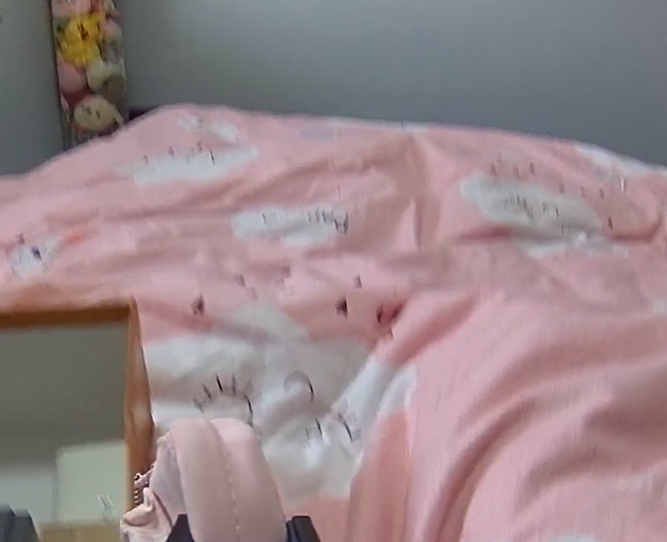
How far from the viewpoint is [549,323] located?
0.39 m

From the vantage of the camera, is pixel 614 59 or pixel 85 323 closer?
pixel 85 323

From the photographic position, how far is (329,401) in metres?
0.45

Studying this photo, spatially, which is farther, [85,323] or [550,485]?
[85,323]

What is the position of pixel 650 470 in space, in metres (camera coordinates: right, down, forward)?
(0.168, 0.093, 0.272)

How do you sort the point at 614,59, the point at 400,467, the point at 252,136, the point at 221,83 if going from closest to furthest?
1. the point at 400,467
2. the point at 252,136
3. the point at 614,59
4. the point at 221,83

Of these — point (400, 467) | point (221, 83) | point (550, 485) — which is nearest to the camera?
point (550, 485)

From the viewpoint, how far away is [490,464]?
0.30 meters

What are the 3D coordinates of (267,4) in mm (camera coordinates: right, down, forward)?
(-207, -990, 2078)

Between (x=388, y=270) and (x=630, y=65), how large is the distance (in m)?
1.73

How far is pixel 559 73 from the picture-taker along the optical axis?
1934mm

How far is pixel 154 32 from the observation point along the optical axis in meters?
2.20

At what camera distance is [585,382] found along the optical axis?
1.084 feet

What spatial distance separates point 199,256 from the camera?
0.67 m

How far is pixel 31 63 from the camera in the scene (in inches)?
80.06

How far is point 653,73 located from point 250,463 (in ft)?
7.17

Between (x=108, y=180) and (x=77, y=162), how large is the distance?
0.616ft

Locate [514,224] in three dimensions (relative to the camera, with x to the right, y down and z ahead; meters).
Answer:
(0.238, -0.067, 0.777)

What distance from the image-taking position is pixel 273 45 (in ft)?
7.00

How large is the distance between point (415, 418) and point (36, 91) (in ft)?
7.27

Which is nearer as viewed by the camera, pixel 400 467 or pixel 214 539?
pixel 214 539

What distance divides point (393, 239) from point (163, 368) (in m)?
0.37

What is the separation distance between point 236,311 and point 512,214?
45.7cm
